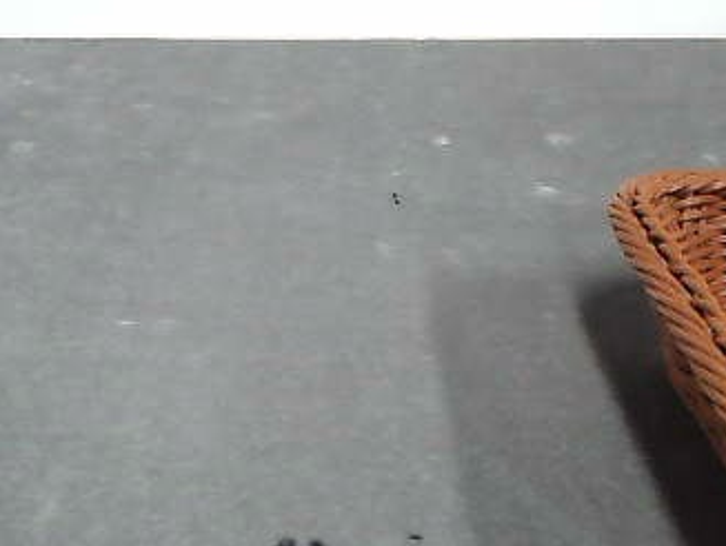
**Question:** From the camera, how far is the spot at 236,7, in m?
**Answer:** about 0.751 m

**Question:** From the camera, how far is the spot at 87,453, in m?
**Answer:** about 0.329 m

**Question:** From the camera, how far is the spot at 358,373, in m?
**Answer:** about 0.376 m

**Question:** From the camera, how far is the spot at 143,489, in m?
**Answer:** about 0.313 m

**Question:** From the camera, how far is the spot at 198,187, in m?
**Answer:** about 0.524 m

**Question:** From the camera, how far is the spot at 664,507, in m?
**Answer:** about 0.314 m

